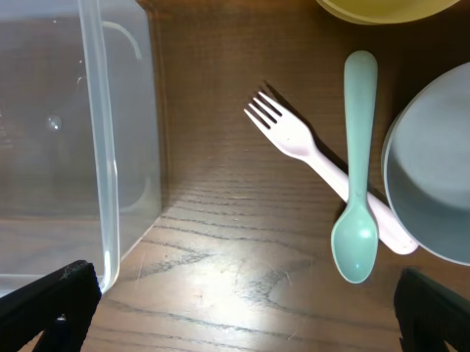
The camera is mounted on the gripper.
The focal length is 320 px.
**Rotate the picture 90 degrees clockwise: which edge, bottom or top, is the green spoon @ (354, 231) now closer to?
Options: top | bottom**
bottom

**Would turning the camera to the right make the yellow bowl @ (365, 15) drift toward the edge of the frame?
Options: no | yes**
no

